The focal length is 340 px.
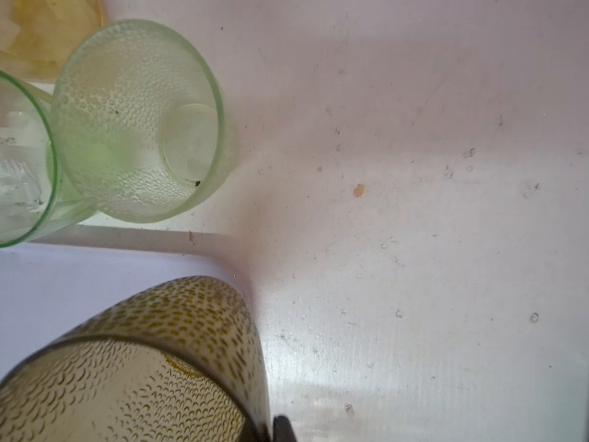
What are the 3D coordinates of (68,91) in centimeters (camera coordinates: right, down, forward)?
(-9.5, -5.0, 13.5)

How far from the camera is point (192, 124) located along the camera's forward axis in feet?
0.671

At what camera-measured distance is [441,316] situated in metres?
0.213

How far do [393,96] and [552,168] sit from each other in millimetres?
95

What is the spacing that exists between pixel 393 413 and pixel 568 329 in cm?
11.3

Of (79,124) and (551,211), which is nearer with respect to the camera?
(79,124)

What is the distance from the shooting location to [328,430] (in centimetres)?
22.4

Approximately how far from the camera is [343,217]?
20.9cm

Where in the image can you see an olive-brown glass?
(123, 413)

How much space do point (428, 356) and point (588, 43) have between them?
0.180 meters

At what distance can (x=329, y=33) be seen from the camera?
7.85 inches

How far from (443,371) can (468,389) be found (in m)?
0.019

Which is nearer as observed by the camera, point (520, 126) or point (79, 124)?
point (79, 124)

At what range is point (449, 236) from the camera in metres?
0.208

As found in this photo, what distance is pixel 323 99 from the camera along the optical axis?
0.665 feet

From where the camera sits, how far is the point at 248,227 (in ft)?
0.693

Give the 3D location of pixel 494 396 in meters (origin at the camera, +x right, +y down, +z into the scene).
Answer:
(0.124, 0.104, 0.217)

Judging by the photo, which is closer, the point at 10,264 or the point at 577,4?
the point at 577,4
